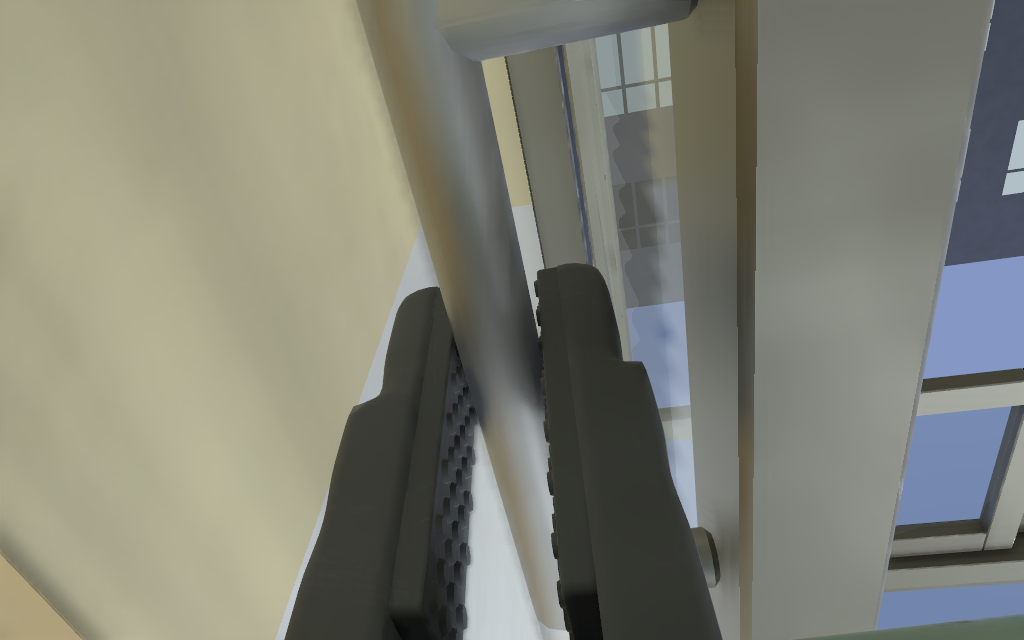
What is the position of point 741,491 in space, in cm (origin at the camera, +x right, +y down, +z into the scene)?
(3.1, 2.3, 9.2)

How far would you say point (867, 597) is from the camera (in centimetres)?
10.3

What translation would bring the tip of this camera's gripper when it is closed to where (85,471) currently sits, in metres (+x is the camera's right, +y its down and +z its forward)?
(-0.121, 0.056, 0.059)

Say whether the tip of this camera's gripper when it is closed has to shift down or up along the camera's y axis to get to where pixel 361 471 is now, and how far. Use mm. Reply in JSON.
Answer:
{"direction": "down", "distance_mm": 31}

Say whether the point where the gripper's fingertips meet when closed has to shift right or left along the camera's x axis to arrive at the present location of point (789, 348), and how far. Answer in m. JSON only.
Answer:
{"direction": "right", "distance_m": 0.033}

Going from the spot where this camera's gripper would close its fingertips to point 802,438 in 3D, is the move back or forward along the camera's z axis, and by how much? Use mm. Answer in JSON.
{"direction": "back", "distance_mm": 49}

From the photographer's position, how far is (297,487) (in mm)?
315

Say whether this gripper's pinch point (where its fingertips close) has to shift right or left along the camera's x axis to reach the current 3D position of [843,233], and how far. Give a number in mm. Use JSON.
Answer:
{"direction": "right", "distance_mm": 35}

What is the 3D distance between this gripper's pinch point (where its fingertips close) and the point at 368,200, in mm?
355

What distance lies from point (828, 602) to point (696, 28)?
86 mm

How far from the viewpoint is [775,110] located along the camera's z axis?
6.2 centimetres

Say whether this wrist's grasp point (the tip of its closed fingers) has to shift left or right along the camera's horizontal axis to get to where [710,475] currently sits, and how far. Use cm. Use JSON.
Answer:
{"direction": "right", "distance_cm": 3.5}

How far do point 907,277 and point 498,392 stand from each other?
0.172 feet

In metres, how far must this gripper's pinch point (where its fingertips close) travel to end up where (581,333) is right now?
0.045

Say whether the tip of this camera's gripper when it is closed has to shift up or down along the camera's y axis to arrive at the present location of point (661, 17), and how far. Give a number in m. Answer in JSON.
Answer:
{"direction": "up", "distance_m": 0.019}

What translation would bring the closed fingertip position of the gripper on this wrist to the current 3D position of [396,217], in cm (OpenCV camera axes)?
(-8.9, -6.7, 39.4)

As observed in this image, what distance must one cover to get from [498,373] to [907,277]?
5.1cm

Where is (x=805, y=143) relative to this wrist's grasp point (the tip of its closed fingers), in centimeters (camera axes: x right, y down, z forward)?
(2.9, -0.4, -7.0)

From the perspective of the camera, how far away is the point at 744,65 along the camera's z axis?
61 mm

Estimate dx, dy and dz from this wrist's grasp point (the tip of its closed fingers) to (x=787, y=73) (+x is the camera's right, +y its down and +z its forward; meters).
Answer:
(0.026, -0.009, -0.074)
